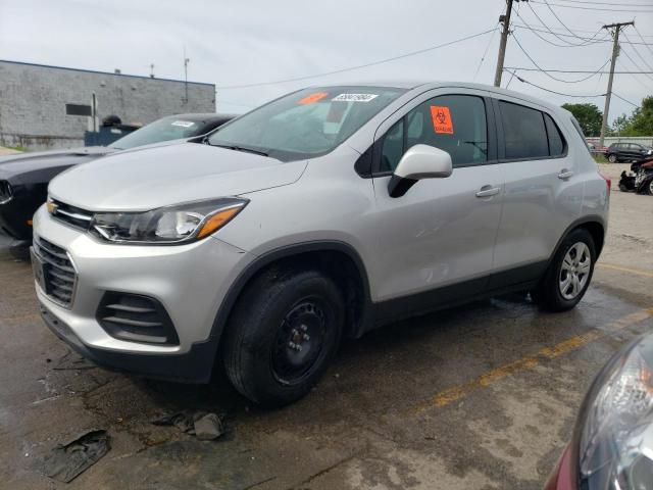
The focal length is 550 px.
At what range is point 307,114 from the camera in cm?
349

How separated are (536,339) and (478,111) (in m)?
1.75

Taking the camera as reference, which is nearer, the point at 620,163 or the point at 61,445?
the point at 61,445

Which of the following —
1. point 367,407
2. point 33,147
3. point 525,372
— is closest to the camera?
point 367,407

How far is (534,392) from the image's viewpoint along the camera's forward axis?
130 inches

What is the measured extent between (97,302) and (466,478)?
1807mm

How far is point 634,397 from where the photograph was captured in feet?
4.55

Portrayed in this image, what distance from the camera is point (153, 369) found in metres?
2.47

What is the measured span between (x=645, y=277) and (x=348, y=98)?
4.68 metres

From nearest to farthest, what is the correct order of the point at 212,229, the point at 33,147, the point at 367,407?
the point at 212,229 → the point at 367,407 → the point at 33,147

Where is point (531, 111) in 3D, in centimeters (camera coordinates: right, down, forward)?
(155, -101, 420)

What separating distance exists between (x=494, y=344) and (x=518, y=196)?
1.07 m

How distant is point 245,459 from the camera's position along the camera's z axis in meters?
2.49

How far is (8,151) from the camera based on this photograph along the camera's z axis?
1616 centimetres

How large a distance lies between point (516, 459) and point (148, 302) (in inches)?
72.7

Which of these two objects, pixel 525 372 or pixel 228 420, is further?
pixel 525 372

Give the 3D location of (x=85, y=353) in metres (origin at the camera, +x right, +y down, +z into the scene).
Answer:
(-1.09, 0.49, 2.50)

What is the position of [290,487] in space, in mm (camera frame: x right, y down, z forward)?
(-152, 1017, 2328)

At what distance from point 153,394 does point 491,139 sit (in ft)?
8.75

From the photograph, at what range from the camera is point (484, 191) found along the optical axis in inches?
140

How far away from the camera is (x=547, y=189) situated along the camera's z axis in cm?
405

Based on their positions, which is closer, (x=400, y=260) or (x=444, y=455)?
(x=444, y=455)

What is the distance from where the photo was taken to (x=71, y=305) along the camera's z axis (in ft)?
8.32
